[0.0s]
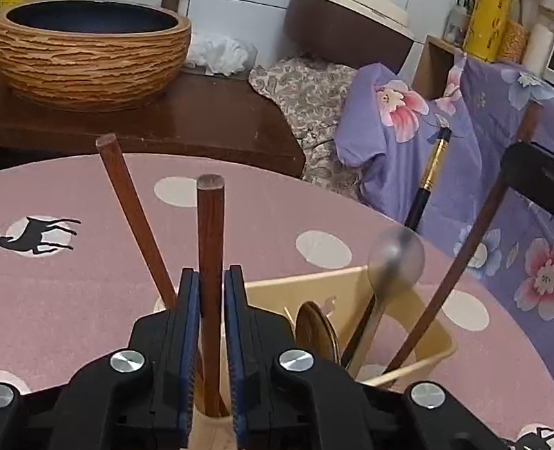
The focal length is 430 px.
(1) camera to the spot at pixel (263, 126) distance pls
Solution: Looks like 77.1cm.
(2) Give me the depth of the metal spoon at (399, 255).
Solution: The metal spoon at (399, 255) sits about 23.0cm away.
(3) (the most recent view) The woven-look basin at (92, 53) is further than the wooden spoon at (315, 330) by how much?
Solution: Around 36.3cm, I think.
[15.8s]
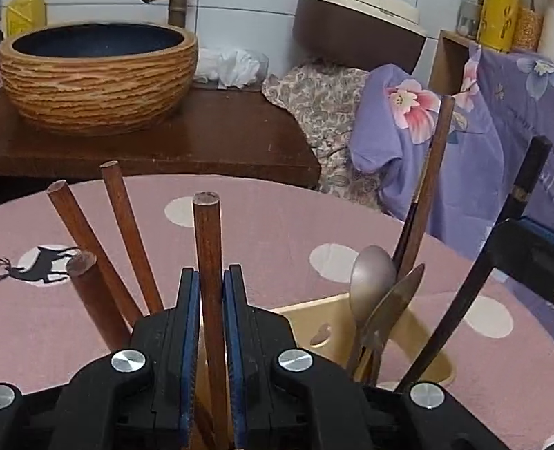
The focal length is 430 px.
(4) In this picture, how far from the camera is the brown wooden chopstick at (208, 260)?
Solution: The brown wooden chopstick at (208, 260) sits about 12.3cm away.
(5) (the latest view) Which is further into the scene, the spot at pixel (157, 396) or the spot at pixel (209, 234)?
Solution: My answer is the spot at pixel (209, 234).
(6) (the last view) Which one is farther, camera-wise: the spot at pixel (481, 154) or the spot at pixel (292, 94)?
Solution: The spot at pixel (292, 94), I'd say.
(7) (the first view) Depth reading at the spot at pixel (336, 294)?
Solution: Maybe 24.3cm.
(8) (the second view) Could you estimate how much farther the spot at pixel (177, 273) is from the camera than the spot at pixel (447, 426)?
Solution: About 37.5cm.
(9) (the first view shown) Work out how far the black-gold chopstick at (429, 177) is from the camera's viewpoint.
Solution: Roughly 24.0cm from the viewpoint.
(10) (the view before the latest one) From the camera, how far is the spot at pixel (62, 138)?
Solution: Approximately 57.8cm.
